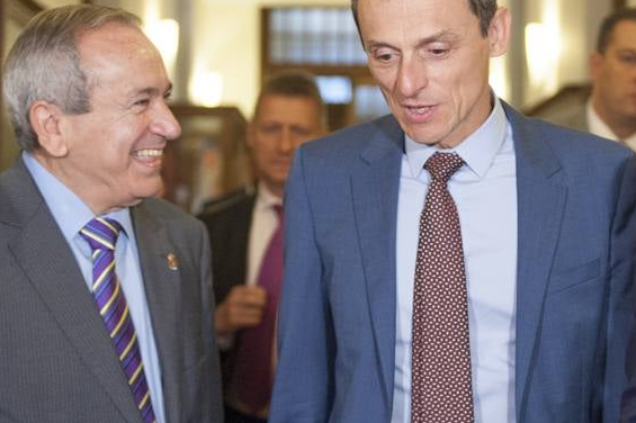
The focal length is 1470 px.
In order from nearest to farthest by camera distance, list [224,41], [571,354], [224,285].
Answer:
[571,354] < [224,285] < [224,41]

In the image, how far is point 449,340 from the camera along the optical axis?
2447 mm

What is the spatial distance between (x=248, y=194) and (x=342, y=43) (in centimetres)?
1629

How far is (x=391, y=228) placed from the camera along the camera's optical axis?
2.57 metres

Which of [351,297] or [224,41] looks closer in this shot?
[351,297]

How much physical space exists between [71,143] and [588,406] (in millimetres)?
1037

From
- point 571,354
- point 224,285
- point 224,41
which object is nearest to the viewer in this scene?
point 571,354

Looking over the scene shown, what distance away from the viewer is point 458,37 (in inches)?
98.6

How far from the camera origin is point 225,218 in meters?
4.38

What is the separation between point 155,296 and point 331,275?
14.6 inches

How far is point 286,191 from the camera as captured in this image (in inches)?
105

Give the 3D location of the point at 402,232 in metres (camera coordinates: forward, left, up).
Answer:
(2.59, -0.15, -0.04)

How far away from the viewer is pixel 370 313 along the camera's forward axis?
2508 mm

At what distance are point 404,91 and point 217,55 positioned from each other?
17761mm

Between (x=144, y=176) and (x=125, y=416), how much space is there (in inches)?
17.4

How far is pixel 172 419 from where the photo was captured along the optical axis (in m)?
2.68

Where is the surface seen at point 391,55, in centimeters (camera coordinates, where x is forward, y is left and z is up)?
(252, -13, 27)

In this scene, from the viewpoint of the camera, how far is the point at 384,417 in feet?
8.11

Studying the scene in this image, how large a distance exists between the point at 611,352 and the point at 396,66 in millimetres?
624

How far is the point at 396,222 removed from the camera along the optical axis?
8.47 ft

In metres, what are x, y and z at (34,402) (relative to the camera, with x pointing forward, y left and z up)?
(2.52, 0.47, -0.32)

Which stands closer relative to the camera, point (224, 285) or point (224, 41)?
point (224, 285)

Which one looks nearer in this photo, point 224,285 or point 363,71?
point 224,285
